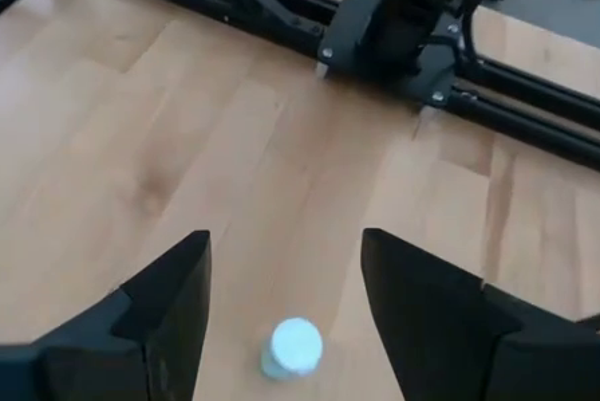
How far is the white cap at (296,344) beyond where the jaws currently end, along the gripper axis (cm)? The white cap at (296,344): 8.2cm.
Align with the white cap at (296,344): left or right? From what I can see, right.
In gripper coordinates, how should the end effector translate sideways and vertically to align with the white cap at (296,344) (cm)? It's 1.4cm right and 10.3cm down in the gripper's frame.
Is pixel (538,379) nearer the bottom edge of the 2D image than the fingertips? Yes.
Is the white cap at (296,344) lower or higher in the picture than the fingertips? In the picture, the white cap at (296,344) appears lower than the fingertips.
